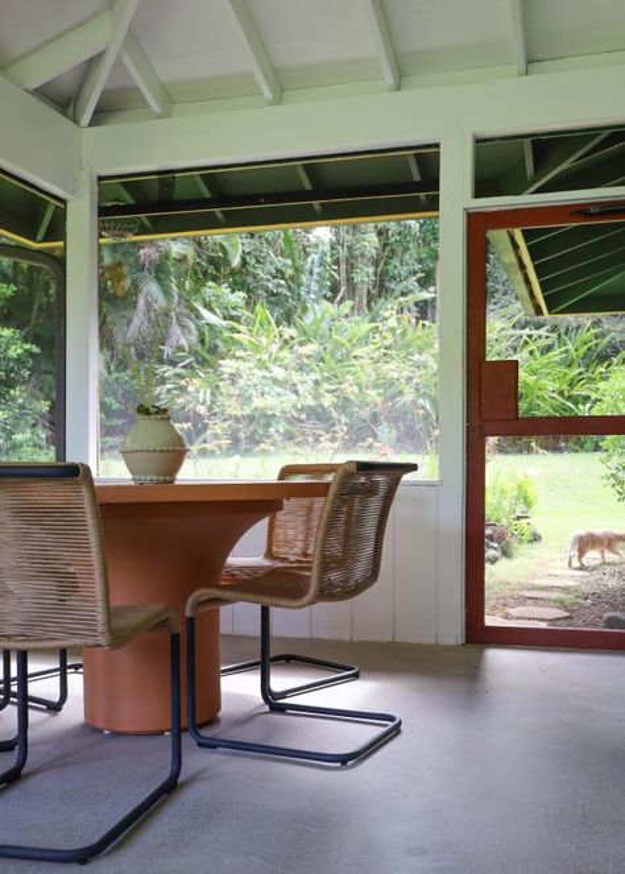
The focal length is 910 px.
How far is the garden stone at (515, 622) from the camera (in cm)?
442.2
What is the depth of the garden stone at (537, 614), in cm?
437.5
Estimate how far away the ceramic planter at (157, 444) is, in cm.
309.6
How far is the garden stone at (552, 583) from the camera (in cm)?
432.8
